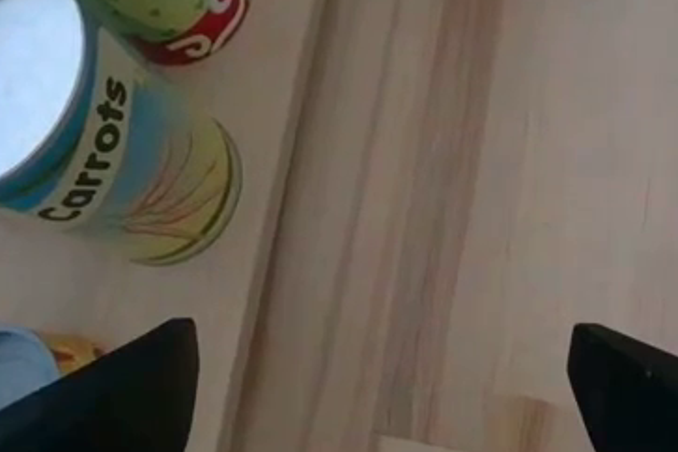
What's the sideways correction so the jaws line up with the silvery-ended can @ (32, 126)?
3.5in left.
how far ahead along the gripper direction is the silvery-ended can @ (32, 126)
Approx. 2.2in.
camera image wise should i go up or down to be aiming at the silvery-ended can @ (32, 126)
Up.
